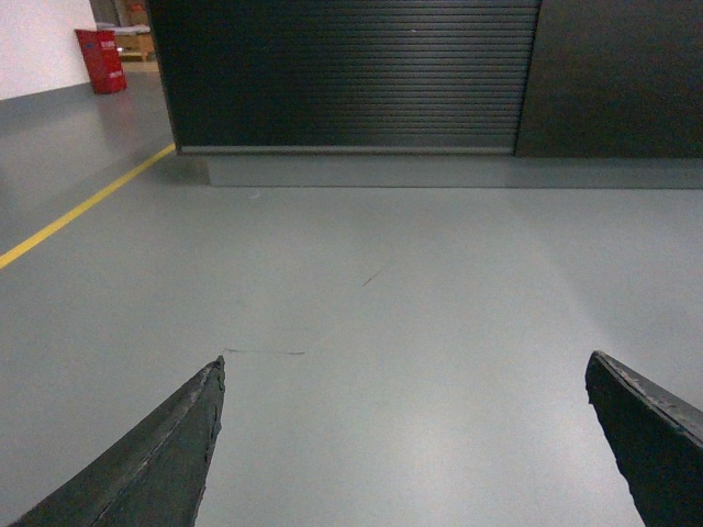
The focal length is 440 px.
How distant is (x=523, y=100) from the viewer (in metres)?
1.571

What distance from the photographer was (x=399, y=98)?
1603 millimetres

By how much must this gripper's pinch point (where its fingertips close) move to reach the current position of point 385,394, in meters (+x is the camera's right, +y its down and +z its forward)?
(0.037, 0.217, 0.759)

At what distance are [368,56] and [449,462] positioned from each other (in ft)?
4.434

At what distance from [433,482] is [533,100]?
1.370 metres

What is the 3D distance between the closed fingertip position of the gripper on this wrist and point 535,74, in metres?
1.682

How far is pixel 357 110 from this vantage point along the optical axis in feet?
5.364

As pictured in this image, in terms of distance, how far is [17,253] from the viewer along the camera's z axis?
1.487 metres

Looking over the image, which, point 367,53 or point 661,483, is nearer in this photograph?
point 661,483

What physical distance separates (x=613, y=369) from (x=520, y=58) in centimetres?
167.1

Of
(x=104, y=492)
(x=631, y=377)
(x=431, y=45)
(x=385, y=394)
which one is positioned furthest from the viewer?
(x=431, y=45)

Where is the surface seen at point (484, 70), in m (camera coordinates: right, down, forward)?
(0.431, -0.705, 1.533)

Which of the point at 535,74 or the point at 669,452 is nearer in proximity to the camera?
the point at 669,452

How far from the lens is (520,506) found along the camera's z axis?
0.669 metres

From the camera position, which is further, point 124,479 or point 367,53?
point 367,53

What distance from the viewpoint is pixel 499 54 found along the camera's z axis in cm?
149.9

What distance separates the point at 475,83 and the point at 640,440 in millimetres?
1674

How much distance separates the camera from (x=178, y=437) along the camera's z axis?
0.255 ft

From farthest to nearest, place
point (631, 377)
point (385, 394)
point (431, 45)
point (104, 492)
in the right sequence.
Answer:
1. point (431, 45)
2. point (385, 394)
3. point (631, 377)
4. point (104, 492)

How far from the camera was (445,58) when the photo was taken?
59.95 inches

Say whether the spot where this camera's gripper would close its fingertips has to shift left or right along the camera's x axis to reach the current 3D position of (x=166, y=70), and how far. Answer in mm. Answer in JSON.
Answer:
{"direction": "left", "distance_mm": 722}

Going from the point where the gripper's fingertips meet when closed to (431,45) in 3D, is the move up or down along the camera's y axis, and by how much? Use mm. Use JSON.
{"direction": "up", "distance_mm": 802}

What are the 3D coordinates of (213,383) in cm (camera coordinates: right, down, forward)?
(-3.1, 2.3, 9.2)

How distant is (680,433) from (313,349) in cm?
94.7

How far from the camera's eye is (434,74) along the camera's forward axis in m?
1.552

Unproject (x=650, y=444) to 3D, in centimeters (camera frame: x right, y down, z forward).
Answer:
(5.0, 3.0, 7.6)

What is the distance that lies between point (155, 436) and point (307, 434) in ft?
2.489
